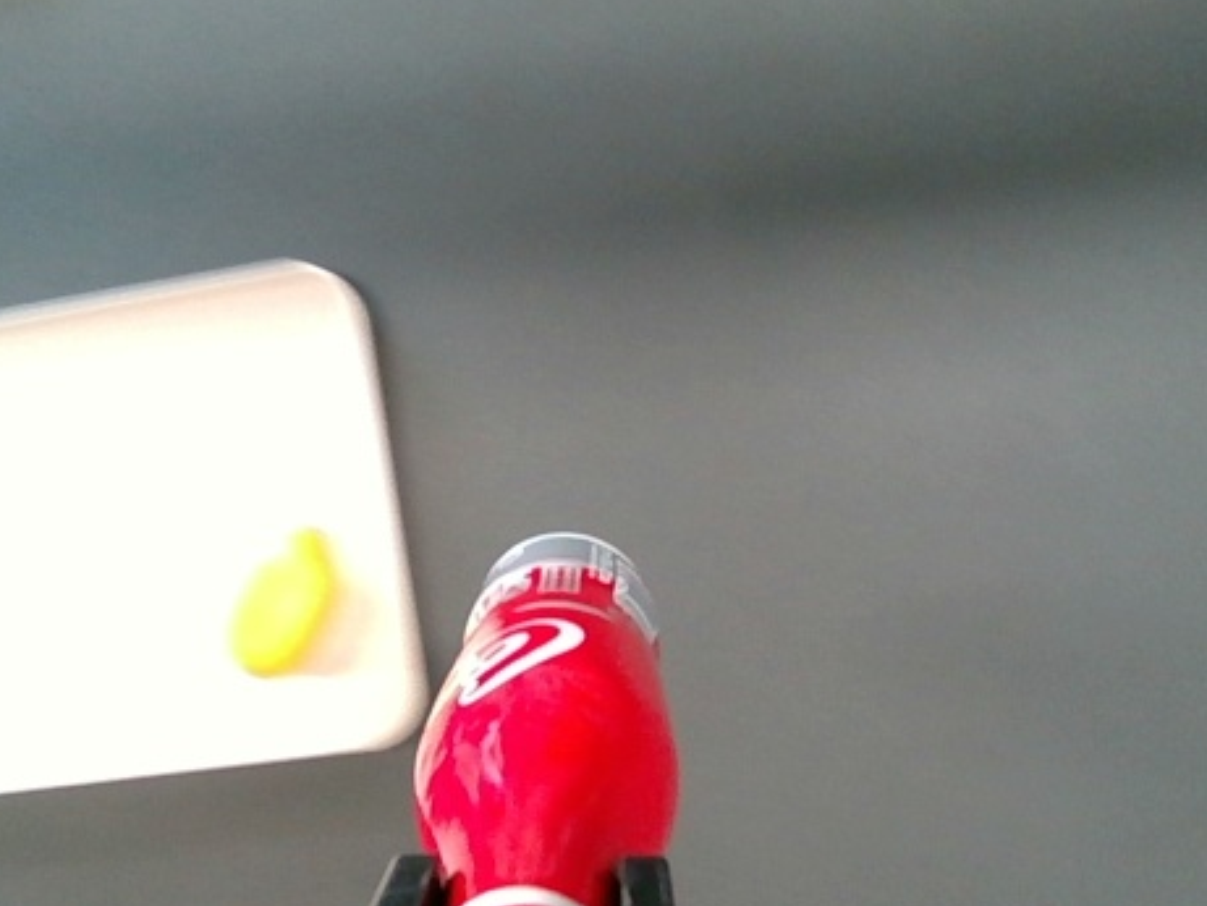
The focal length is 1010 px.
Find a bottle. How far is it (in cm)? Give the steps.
Position in the image: (545, 752)
Opposite edges: (425, 848), (663, 848)
Apparent size = 663 - 425 = 238 px
Real size ~ 3.7 cm
Distance = focal length * real size / apparent size = 1010 * 3.7 / 238 = 15.7 cm
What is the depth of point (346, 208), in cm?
54.3
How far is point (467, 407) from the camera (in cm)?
54.5
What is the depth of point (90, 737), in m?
0.578
